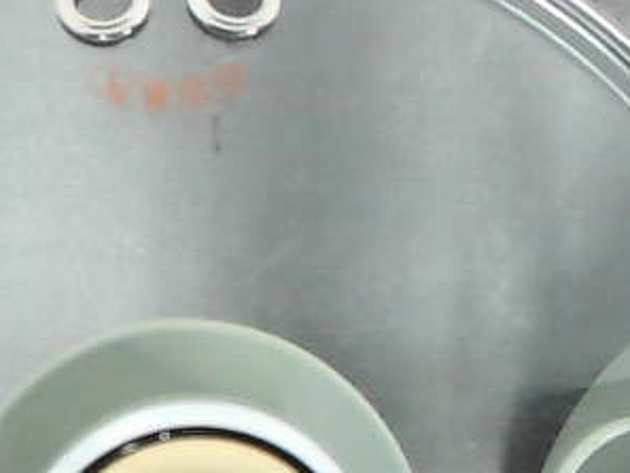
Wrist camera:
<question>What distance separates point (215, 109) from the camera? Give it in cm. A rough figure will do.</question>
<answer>40 centimetres</answer>
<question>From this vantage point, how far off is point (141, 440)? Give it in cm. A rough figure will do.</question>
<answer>11 centimetres</answer>
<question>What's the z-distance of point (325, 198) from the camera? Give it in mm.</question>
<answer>411 millimetres</answer>
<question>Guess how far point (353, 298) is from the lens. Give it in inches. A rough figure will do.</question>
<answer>16 inches</answer>
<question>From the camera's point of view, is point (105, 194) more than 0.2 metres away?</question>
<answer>yes</answer>
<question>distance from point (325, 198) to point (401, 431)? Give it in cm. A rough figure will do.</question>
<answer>10 centimetres</answer>
